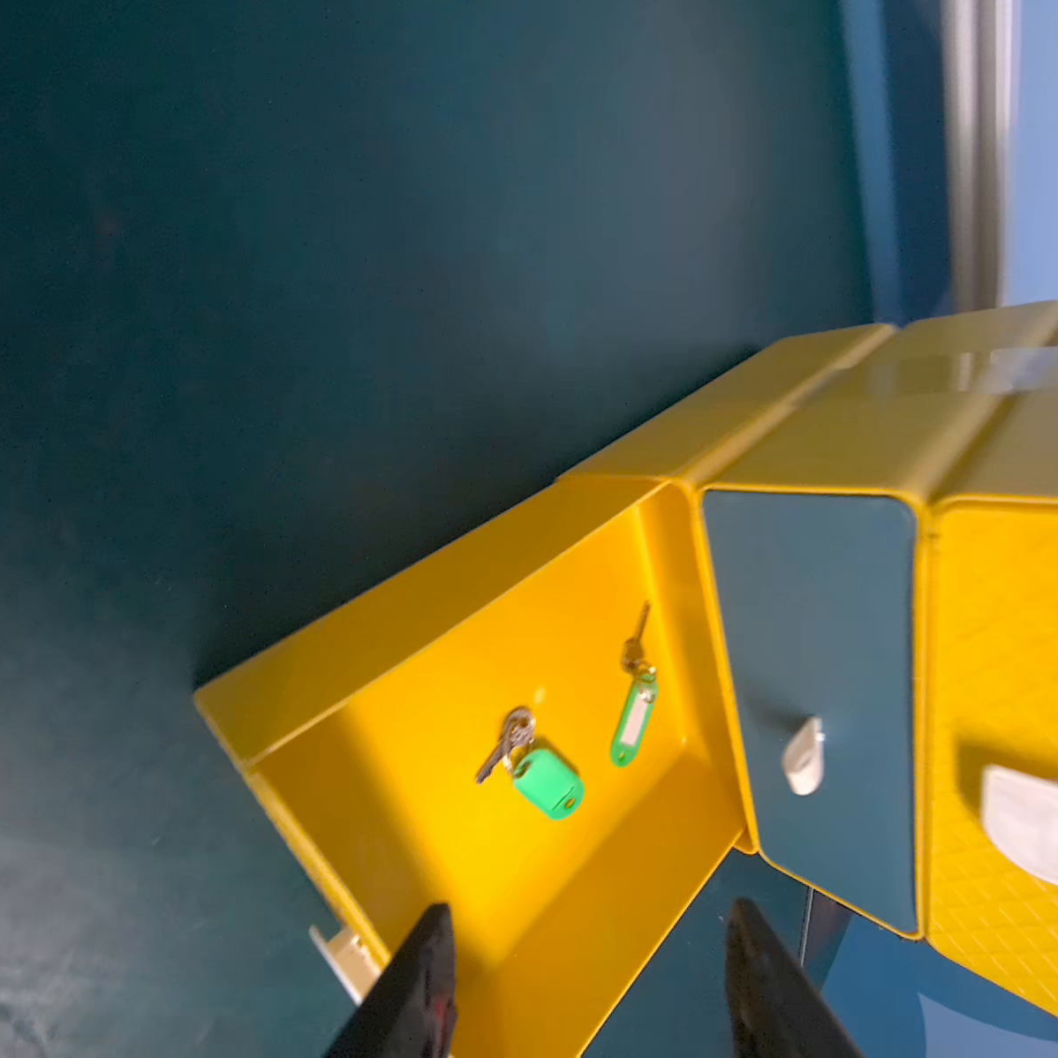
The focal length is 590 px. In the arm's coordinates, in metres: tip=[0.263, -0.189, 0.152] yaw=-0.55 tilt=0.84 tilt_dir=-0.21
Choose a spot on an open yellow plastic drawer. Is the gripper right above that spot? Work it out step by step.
Open yellow plastic drawer: at (417, 641)
Where the gripper would land: (278, 660)
Gap right in the picture: about 0.016 m
Gap up in the picture: about 0.017 m
Picture right, in the arm's axes = (cos(yaw), sin(yaw)) = (cos(-0.55), sin(-0.55)) = (0.853, -0.523)
Picture up, in the arm's axes = (-sin(yaw), cos(yaw)) = (0.523, 0.853)
Move = gap right * picture right + gap up * picture up = 0.016 * (0.853, -0.523) + 0.017 * (0.523, 0.853) = (0.023, 0.006) m
Target = tip + move = (0.263, -0.189) + (0.023, 0.006) = (0.286, -0.183) m
Length of the move = sqrt(0.023^2 + 0.006^2) = 0.024 m
Lined up (within 0.02 m)? 0.024 >= 0.02, so no
